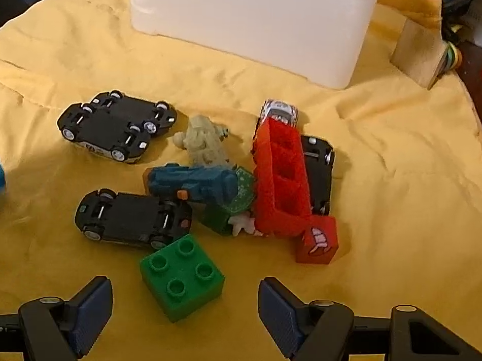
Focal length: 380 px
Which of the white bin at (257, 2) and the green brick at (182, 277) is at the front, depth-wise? The green brick.
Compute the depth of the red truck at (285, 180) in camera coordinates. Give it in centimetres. 19.6 cm.
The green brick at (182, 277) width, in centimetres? 3.2 cm.
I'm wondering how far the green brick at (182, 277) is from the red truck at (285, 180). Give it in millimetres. 75 mm.
